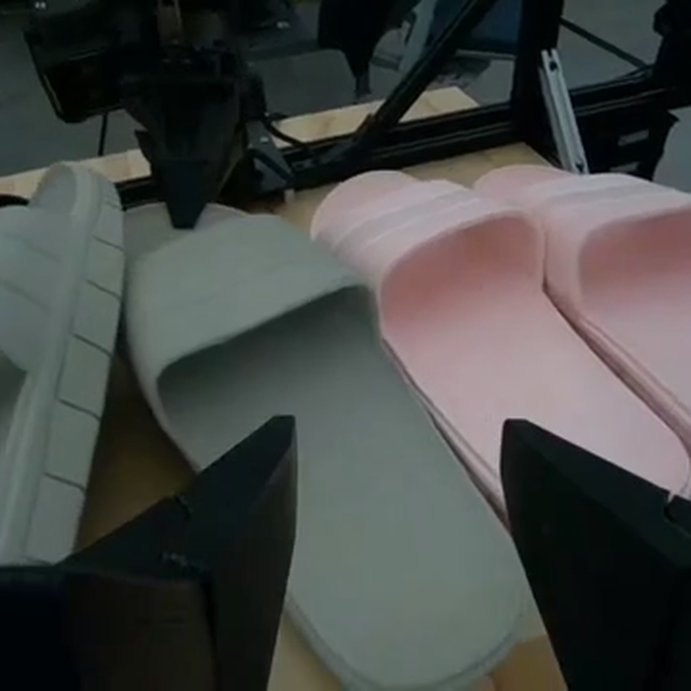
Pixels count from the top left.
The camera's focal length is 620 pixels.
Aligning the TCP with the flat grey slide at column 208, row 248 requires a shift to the left.
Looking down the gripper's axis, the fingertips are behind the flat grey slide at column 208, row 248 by 214 millimeters.
